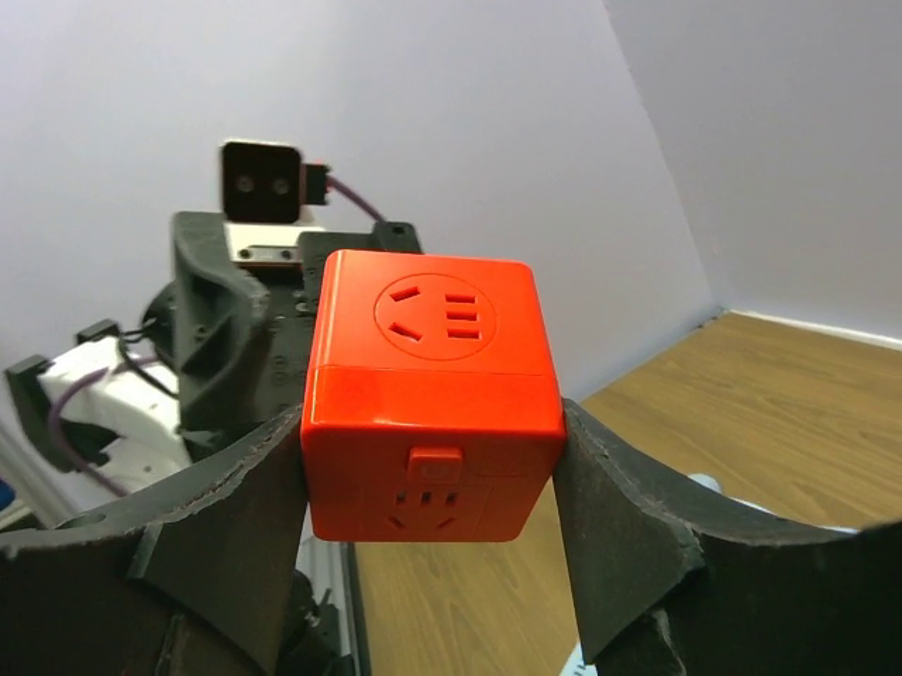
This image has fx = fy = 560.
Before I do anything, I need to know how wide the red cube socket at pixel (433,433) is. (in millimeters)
57 mm
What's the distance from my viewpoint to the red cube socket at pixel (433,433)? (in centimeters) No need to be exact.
12 cm
